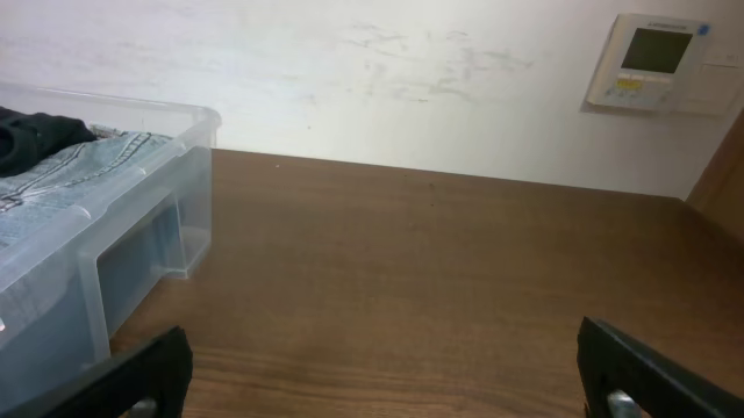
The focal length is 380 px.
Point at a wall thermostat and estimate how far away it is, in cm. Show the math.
Position in the image: (657, 60)
Edges: (604, 56), (695, 69)
Apparent size = sqrt((695 - 604)^2 + (69 - 56)^2) = 92 px
True size ≈ 13.7 cm
Depth = focal length * true size / apparent size = 380 * 13.7 / 92 = 56.6 cm
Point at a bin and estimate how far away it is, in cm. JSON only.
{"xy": [176, 209], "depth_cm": 30.3}
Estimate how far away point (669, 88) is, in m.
0.552
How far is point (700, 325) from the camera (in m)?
0.370
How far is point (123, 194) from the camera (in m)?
0.218
